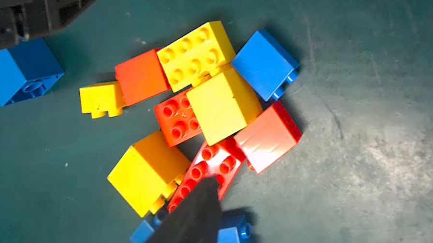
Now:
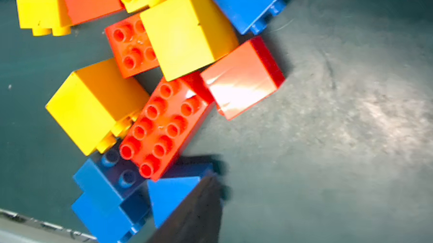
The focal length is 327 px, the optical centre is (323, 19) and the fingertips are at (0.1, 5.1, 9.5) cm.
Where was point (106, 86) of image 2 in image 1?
[156, 155]
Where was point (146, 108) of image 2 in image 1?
[190, 171]
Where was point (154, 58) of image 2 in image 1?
[196, 128]
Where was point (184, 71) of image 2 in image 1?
[223, 136]
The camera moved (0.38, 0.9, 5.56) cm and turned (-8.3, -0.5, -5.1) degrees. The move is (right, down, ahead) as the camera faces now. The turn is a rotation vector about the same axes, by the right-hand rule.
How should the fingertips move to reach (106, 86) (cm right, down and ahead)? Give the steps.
Same point in image 1: (156, 155)
Lens distortion: small
Without the rotation = (156, 155) rotated by (8.3, 0.5, 5.1) degrees = (158, 88)
Disparity in x = 158 - 106 = 52 px
Pixels from centre = 158 - 323 = -165 px
Depth = (focal length × move right - pixels from centre × move ahead) / disparity = (327 × 0.38 - (-165) × 5.56) / 52 = (124.26 - (-917.4)) / 52 = 1041.66 / 52 = 20.0 cm
Right of the camera ≈ -13.3 cm
Down from the camera ≈ 3.8 cm
From the fingertips = (right, down, depth) - fingertips = (-13.3, 3.8, 20.0) - (0.1, 5.1, 9.5) = (-13.4, -1.3, 10.5) cm
Would closing now pinch that exact spot? no
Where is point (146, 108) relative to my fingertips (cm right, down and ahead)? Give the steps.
Same point in image 1: (190, 171)
Lens distortion: small
Without the rotation = (190, 171) rotated by (8.3, 0.5, 5.1) degrees = (190, 105)
Disparity in x = 190 - 146 = 44 px
Pixels from centre = 190 - 323 = -133 px
Depth = (focal length × move right - pixels from centre × move ahead) / disparity = (327 × 0.38 - (-133) × 5.56) / 44 = (124.26 - (-739.48)) / 44 = 863.74 / 44 = 19.6 cm
Right of the camera ≈ -10.6 cm
Down from the camera ≈ 5.0 cm
From the fingertips = (right, down, depth) - fingertips = (-10.6, 5.0, 19.6) - (0.1, 5.1, 9.5) = (-10.7, -0.1, 10.1) cm
Would closing now pinch that exact spot? no
